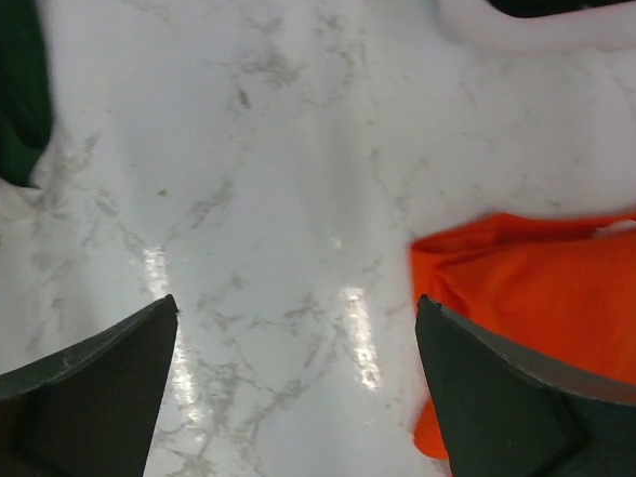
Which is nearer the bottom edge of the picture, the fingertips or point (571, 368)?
Point (571, 368)

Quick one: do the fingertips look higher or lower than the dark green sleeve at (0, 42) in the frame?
Lower

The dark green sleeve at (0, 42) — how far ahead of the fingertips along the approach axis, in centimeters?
Roughly 18.5 cm

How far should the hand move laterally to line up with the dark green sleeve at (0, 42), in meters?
Left: 0.181 m

